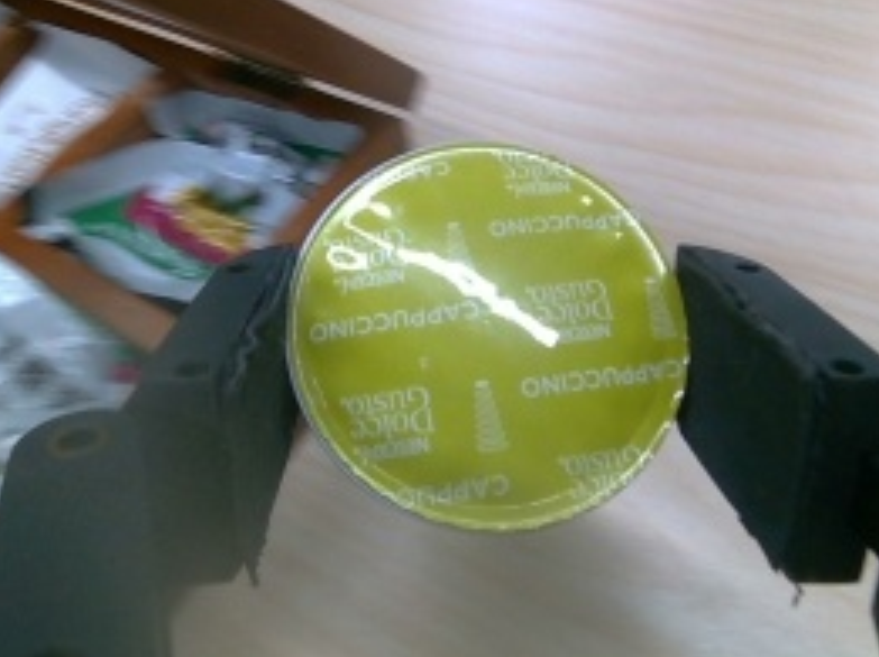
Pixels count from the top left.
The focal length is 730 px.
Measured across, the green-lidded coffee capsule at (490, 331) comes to 4.5 centimeters.
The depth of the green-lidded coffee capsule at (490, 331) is 8.3 centimeters.
